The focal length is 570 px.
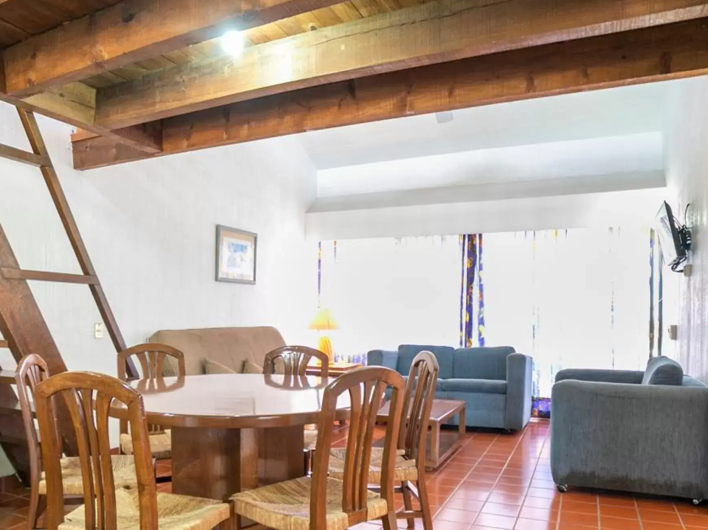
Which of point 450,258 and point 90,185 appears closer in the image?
point 90,185

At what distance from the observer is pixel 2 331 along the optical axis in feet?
8.68

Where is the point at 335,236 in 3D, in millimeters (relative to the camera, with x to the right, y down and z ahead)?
(-246, -331, 7247)

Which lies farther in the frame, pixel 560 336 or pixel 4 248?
pixel 560 336

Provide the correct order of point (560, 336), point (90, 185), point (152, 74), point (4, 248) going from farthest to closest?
point (560, 336), point (90, 185), point (152, 74), point (4, 248)

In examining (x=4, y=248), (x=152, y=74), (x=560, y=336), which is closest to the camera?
(x=4, y=248)

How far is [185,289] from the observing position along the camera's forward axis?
4966 millimetres

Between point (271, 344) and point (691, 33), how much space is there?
4233 mm

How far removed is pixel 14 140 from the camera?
142 inches

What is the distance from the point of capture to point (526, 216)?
6.53 meters

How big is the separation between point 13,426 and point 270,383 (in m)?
1.61

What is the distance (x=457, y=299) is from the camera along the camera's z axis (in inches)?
268

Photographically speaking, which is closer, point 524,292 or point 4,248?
point 4,248

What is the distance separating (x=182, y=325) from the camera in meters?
4.90

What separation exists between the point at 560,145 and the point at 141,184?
4488 millimetres

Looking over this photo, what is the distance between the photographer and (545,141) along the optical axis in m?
6.62

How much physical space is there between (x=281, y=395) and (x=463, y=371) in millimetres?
4069

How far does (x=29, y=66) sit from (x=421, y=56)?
1.80 m

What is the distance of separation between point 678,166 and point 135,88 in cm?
425

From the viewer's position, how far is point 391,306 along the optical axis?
7.06m

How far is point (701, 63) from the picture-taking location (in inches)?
103

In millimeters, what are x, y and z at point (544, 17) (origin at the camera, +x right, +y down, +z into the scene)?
(714, -921, 2332)

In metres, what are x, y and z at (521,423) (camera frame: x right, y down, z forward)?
(1.62, 1.56, 5.49)
